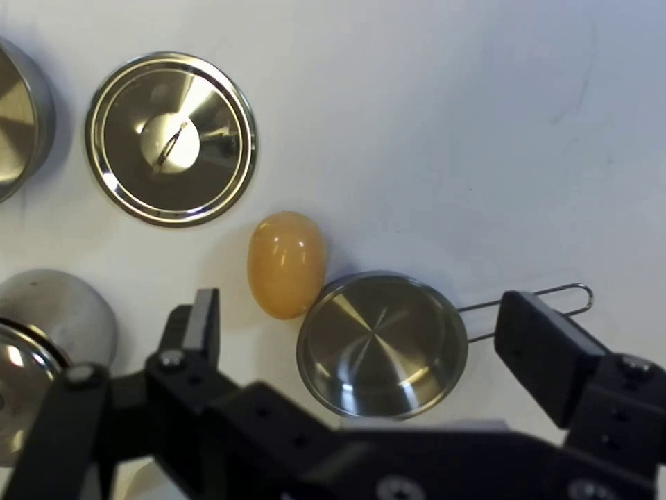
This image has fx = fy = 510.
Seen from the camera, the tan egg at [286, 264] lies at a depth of 27.0 cm.
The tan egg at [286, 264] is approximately 4.4 cm in width.
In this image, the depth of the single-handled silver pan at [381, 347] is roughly 30.0 cm.
